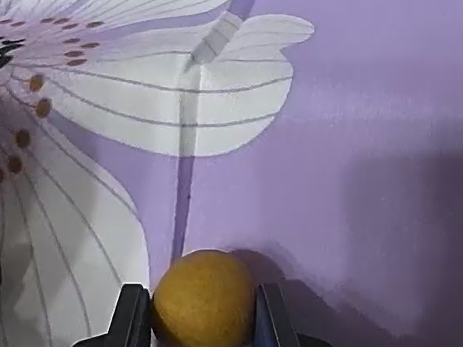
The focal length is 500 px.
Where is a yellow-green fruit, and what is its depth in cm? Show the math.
Pixel: (205, 292)
Opposite edges: (154, 307), (252, 307)
Apparent size = 252 - 154 = 98 px
True size ≈ 2.3 cm
Depth = focal length · true size / apparent size = 500 · 2.3 / 98 = 11.7 cm
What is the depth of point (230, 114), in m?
0.134
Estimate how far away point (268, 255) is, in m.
0.130
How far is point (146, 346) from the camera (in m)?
0.109
